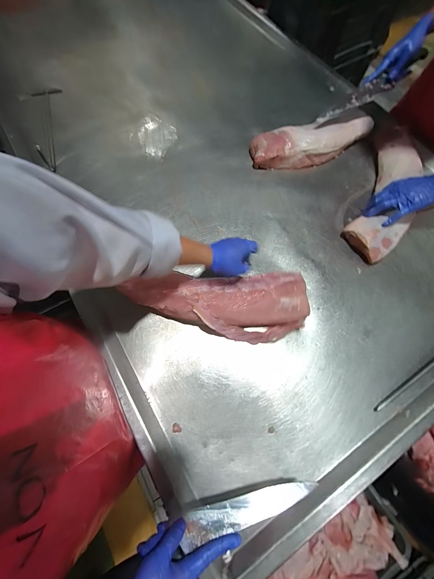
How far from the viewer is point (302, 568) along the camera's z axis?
27.74 inches

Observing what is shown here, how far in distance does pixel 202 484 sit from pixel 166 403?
0.537 feet

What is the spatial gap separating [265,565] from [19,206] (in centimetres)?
63.8

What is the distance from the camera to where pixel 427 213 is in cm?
72.5

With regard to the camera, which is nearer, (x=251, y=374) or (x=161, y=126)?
(x=251, y=374)

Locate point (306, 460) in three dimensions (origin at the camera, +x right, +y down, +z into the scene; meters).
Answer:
(0.180, 0.345, 0.490)

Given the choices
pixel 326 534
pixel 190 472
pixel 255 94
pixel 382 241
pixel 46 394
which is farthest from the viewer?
pixel 255 94

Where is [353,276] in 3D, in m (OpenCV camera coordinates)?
(0.357, -0.034, 0.635)

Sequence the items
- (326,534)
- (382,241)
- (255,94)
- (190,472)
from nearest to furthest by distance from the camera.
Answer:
1. (190,472)
2. (382,241)
3. (326,534)
4. (255,94)

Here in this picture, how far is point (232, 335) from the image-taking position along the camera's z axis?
0.561 m

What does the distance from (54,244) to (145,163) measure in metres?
0.611

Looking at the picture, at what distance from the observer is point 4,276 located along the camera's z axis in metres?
0.254

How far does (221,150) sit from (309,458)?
86.2 cm

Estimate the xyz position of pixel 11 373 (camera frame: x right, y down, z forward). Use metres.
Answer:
(-0.199, 0.081, 0.236)

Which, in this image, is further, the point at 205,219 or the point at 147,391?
the point at 205,219

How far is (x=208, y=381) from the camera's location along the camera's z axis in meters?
0.542

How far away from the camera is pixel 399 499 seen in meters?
0.879

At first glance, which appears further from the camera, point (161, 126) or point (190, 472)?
point (161, 126)

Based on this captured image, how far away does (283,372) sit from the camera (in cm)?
55.4

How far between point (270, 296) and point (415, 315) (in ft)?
1.204

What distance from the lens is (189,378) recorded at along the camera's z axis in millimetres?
545

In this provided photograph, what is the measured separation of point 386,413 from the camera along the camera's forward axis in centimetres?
51.7

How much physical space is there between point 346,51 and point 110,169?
45.80 inches
